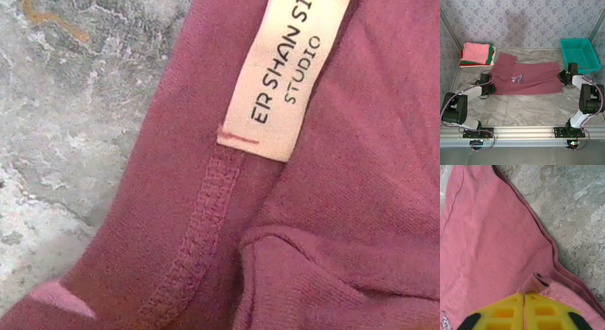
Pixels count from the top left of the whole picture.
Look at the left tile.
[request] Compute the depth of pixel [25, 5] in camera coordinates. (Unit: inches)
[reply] ~3.7 in
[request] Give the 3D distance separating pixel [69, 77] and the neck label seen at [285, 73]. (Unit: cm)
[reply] ~4.5 cm
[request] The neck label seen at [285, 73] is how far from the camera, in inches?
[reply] ~3.7 in
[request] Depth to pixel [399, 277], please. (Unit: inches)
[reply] ~3.4 in
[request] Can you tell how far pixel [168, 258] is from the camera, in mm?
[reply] ~89 mm
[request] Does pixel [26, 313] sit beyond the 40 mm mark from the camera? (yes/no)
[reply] yes
